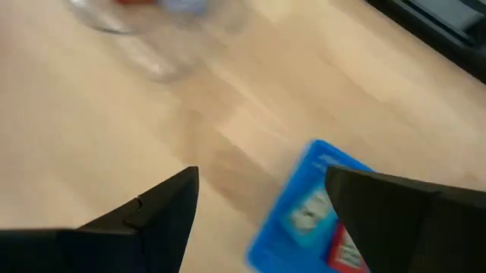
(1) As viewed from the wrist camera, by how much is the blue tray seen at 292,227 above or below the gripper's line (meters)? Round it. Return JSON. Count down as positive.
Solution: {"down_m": 0.11}
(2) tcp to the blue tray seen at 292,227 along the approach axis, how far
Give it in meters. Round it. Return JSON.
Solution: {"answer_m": 0.09}
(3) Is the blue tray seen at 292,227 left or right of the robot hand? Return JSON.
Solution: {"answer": "right"}
